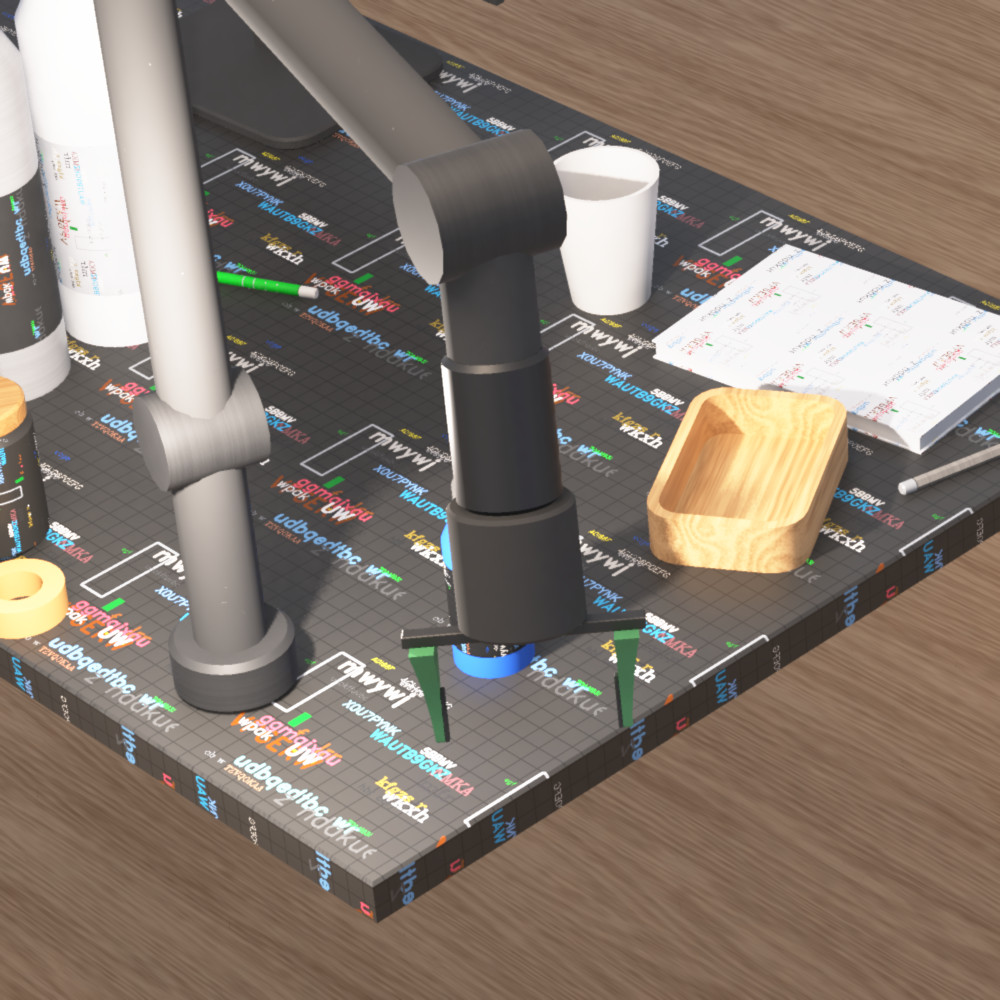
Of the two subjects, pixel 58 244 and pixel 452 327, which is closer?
pixel 452 327

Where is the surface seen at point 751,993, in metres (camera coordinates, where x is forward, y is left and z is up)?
(3.650, -0.212, -0.415)

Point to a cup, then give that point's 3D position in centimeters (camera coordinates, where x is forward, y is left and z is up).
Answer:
(609, 227), at (287.7, -7.3, 18.1)

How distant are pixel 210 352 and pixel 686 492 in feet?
1.300

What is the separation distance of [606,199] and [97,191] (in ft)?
1.132

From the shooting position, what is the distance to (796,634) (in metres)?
2.617

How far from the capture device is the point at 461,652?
101.88 inches

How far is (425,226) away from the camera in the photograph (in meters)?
1.988

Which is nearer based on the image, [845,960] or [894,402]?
[894,402]

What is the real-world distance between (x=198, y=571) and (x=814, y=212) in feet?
7.468

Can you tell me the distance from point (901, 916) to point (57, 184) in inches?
46.95

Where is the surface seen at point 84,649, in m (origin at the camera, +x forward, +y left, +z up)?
(2.648, 0.254, -0.091)

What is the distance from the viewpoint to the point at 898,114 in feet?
16.067

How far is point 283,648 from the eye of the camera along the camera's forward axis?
8.449 feet

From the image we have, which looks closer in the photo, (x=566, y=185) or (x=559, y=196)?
(x=559, y=196)

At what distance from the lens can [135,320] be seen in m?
2.934

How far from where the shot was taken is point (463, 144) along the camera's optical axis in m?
2.009

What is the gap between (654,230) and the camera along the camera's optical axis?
114.60 inches
